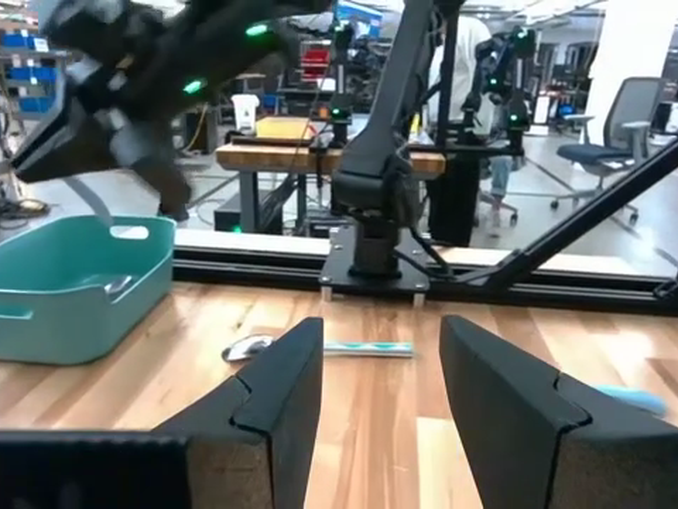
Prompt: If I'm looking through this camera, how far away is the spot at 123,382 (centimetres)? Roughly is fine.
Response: roughly 38 cm

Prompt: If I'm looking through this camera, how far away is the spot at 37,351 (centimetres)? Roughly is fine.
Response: roughly 39 cm

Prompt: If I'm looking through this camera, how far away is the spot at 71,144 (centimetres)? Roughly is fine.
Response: roughly 30 cm

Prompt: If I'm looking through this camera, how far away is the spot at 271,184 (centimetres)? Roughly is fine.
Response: roughly 187 cm

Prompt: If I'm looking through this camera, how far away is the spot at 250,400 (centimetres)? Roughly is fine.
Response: roughly 6 cm

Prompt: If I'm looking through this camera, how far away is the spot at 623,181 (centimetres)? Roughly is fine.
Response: roughly 47 cm

